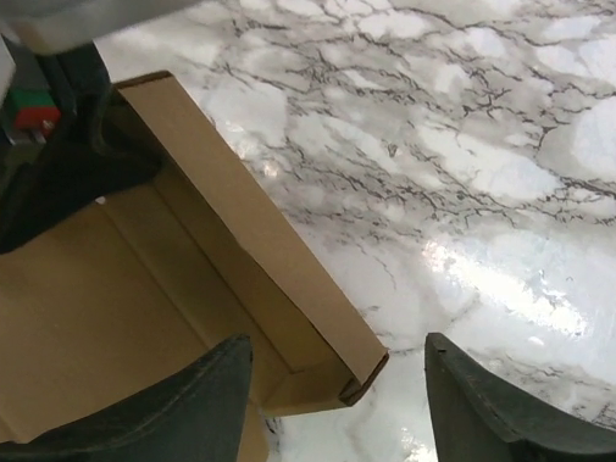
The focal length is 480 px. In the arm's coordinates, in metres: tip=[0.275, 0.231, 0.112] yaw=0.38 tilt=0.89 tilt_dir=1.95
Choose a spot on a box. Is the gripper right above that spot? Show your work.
Box: pixel (179, 262)
Spot straight below the gripper: (337, 340)
Gap right in the image ≈ -0.079 m
Gap up in the image ≈ 0.032 m
Image right, in the arm's axes = (cos(yaw), sin(yaw)) = (cos(0.38), sin(0.38)) = (0.929, 0.371)
Image up, in the arm's axes = (-sin(yaw), cos(yaw)) = (-0.371, 0.929)
Move = gap right × image right + gap up × image up = -0.079 × (0.929, 0.371) + 0.032 × (-0.371, 0.929) = (-0.085, 0.000) m
Target = tip + move = (0.275, 0.231) + (-0.085, 0.000) = (0.190, 0.231) m
Distance to move = √((-0.085)² + 0.000²) = 0.085 m
Lined up (within 0.02 m)? 0.085 ≥ 0.02, so no
